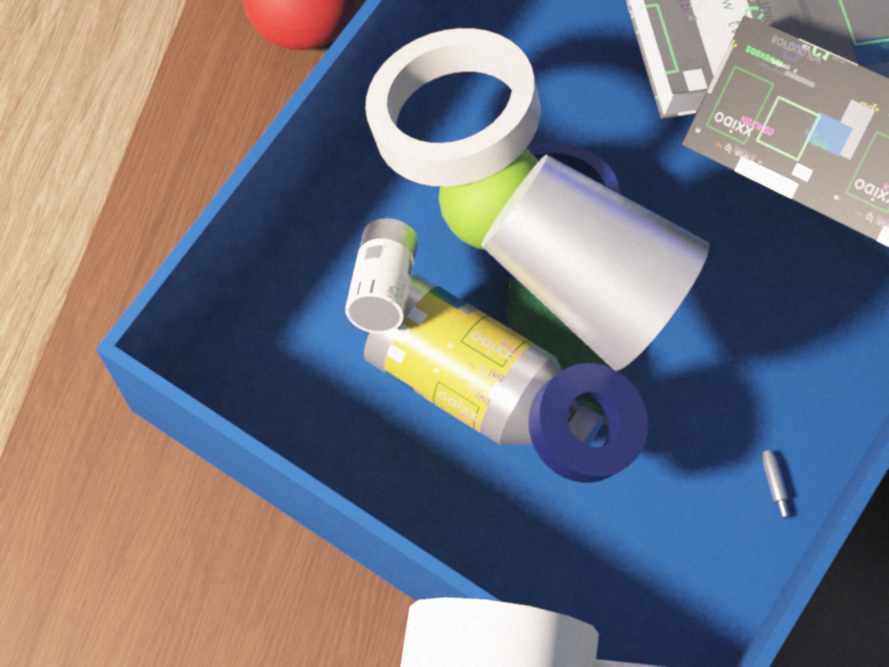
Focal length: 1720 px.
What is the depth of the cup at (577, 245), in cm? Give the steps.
Actual span ≈ 11.0 cm
Edges: (511, 197), (672, 314)
Apparent span = √((672 - 511)² + (314 - 197)²) = 199 px
Depth = focal length × actual span / apparent span = 1720 × 11.0 / 199 = 95.1 cm
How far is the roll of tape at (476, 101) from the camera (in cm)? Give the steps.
Actual span ≈ 10.0 cm
Edges: (370, 128), (536, 86)
Apparent span = √((536 - 370)² + (128 - 86)²) = 171 px
Depth = focal length × actual span / apparent span = 1720 × 10.0 / 171 = 100.6 cm
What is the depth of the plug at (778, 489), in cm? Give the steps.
Actual span ≈ 4.2 cm
Edges: (767, 450), (786, 517)
Apparent span = √((786 - 767)² + (517 - 450)²) = 70 px
Depth = focal length × actual span / apparent span = 1720 × 4.2 / 70 = 103.2 cm
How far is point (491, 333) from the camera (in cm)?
100.1
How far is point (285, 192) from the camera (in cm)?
107.3
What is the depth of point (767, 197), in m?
1.117
